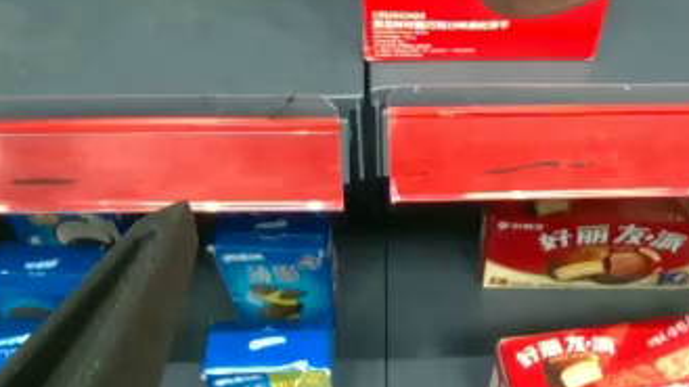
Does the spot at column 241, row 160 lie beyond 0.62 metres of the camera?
no
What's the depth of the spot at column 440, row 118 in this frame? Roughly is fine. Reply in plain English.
Roughly 0.26 metres from the viewpoint.
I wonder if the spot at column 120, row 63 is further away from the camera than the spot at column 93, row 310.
yes
